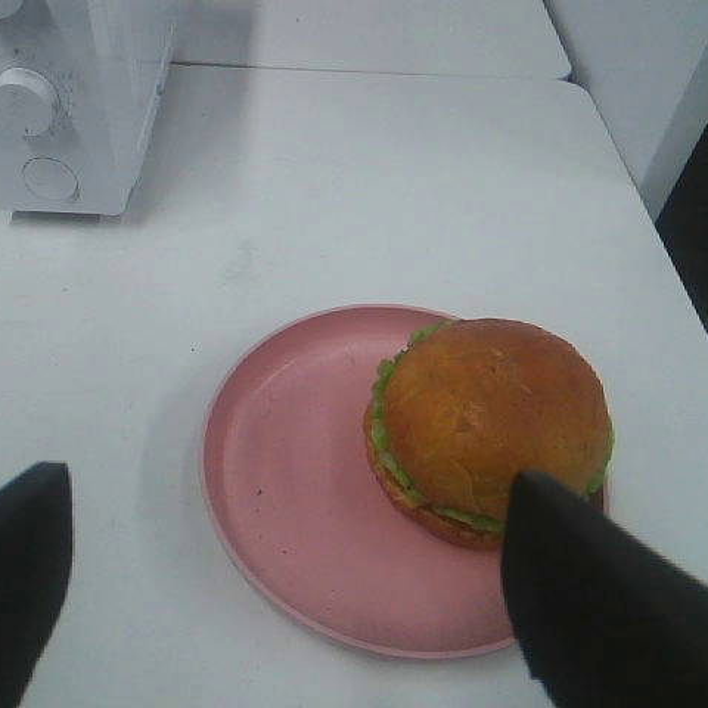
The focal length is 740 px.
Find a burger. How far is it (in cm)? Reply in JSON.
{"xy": [488, 421], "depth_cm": 31.0}
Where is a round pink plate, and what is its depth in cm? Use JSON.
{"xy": [283, 472], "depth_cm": 38.9}
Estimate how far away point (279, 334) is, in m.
0.425
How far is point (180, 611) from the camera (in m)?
0.346
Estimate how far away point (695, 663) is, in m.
0.082
